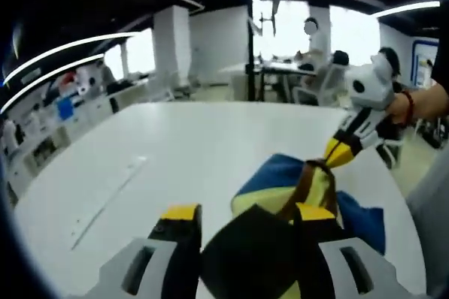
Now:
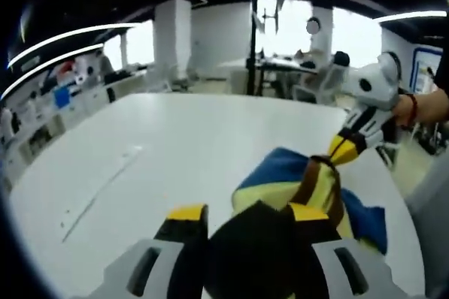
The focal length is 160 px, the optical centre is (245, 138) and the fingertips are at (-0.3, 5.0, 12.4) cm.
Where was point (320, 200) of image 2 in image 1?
[314, 204]
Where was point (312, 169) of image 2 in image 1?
[307, 174]
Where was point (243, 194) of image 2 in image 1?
[242, 199]
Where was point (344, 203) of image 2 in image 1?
[338, 206]
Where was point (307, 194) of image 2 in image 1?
[301, 198]
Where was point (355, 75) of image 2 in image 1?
[349, 77]
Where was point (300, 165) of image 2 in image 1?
[296, 170]
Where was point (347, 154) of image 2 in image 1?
[343, 156]
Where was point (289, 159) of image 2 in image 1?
[286, 165]
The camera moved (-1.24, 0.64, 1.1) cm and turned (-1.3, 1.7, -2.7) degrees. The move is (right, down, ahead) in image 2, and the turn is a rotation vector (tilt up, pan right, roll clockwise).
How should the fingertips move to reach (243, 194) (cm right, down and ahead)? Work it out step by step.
Match in image 1: (242, 199)
Lens distortion: small
Without the rotation = (242, 199) rotated by (1.3, -1.7, 2.7) degrees = (235, 195)
Disparity in x = 235 − 243 = -8 px, too small to triangulate
Estimated depth ≈ 17.8 cm
Right of the camera ≈ -0.3 cm
Down from the camera ≈ 6.5 cm
Offset = (right, down, depth) − fingertips = (-0.3, 6.5, 17.8) − (-0.3, 5.0, 12.4) = (0.0, 1.5, 5.4) cm
Would the fingertips close on that exact spot? no
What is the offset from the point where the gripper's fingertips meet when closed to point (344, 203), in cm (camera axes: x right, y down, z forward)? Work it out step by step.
Match in image 1: (338, 206)
Lens distortion: too large to triangulate
Estimated depth ≈ 15.9 cm
Right of the camera ≈ 12.2 cm
Down from the camera ≈ 8.2 cm
Offset = (right, down, depth) − fingertips = (12.2, 8.2, 15.9) − (-0.3, 5.0, 12.4) = (12.5, 3.2, 3.5) cm
Would the fingertips close on that exact spot? no
